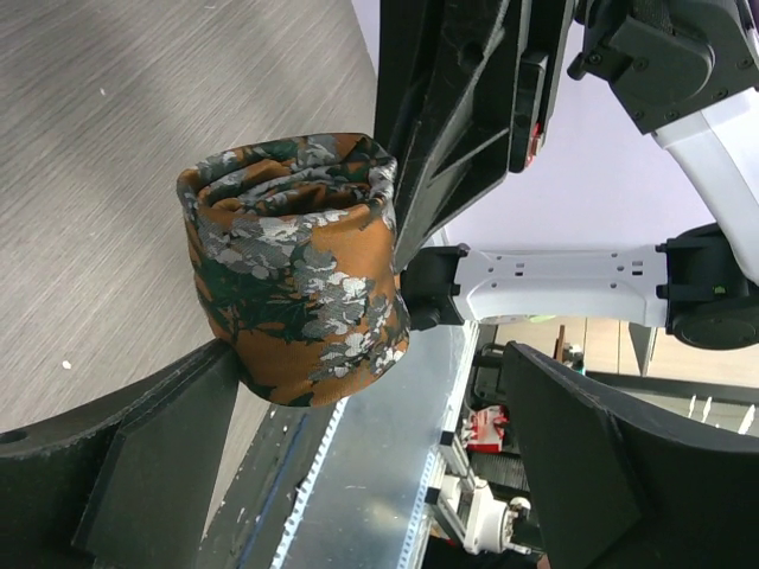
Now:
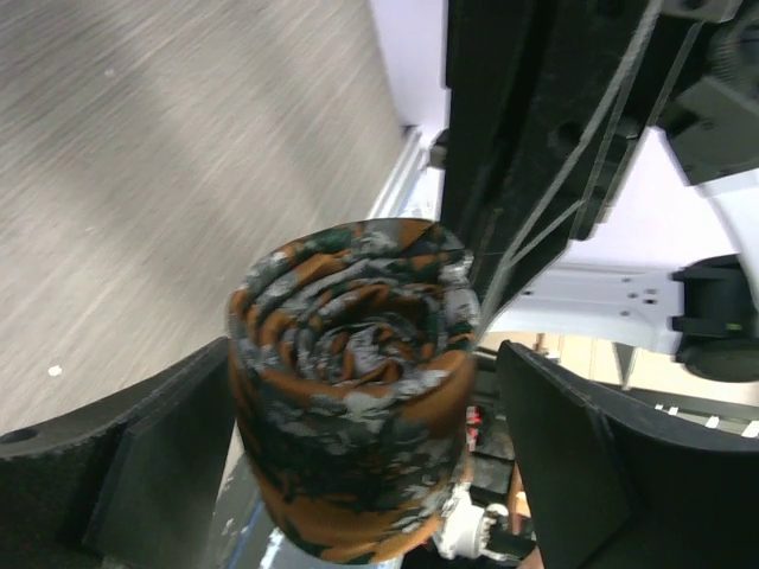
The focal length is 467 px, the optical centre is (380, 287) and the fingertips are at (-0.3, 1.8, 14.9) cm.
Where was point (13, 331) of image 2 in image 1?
[26, 328]
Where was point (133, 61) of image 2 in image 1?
[123, 80]
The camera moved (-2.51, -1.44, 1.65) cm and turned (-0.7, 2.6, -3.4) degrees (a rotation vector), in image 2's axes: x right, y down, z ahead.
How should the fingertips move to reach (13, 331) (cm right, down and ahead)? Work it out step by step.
In image 1: (26, 328)
Lens distortion: small
Corrected for the turn = (26, 328) rotated by (0.7, -2.6, 3.4) degrees = (-10, 301)
Shift in y = 301 − 331 = -30 px
Pixels from centre = 301 − 287 = 14 px
Depth = (focal length × move down − pixels from centre × move ahead) / shift = (467 × (-1.44) − 14 × 1.65) / (-30) = (-672.48 − 23.1) / (-30) = -695.58 / (-30) = 23.2 cm
Right of the camera ≈ -18.5 cm
Down from the camera ≈ 2.2 cm
Offset = (right, down, depth) − fingertips = (-18.5, 2.2, 23.2) − (-0.3, 1.8, 14.9) = (-18.2, 0.4, 8.3) cm
If I closed now, would that point be between the fingertips? no
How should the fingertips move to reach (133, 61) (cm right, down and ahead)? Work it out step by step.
In image 1: (123, 80)
Lens distortion: small
Corrected for the turn = (123, 80) rotated by (0.7, -2.6, 3.4) degrees = (107, 52)
Shift in x = 107 − 133 = -26 px
Pixels from centre = 107 − 380 = -273 px
Depth = (focal length × move right − pixels from centre × move ahead) / shift = (467 × (-2.51) − (-273) × 1.65) / (-26) = (-1172.17 − (-450.45)) / (-26) = -721.72 / (-26) = 27.8 cm
Right of the camera ≈ -15.0 cm
Down from the camera ≈ -13.6 cm
Offset = (right, down, depth) − fingertips = (-15.0, -13.6, 27.8) − (-0.3, 1.8, 14.9) = (-14.7, -15.4, 12.9) cm
If I closed now, would that point be between the fingertips? no
